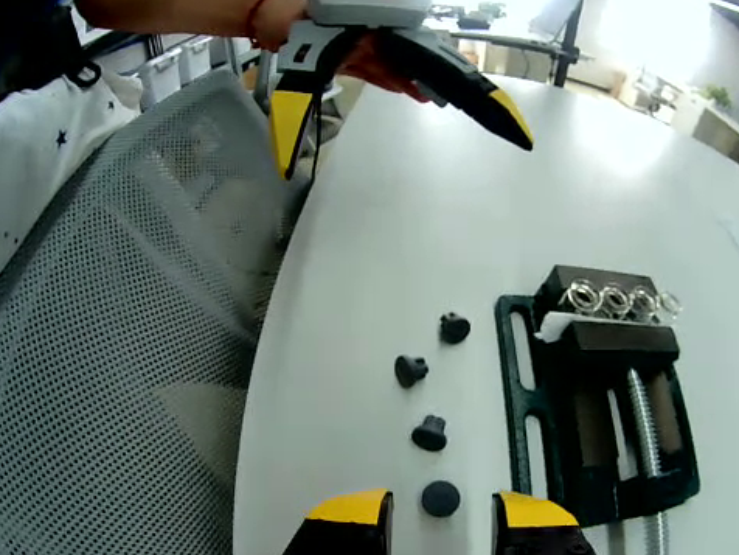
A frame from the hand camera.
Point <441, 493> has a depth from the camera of 13 centimetres.
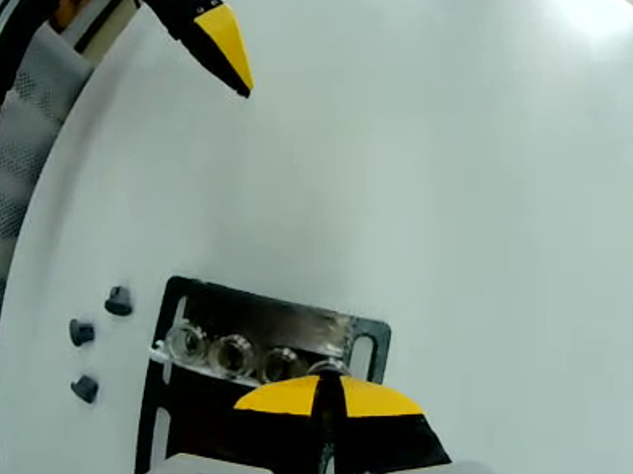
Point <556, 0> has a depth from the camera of 31 centimetres.
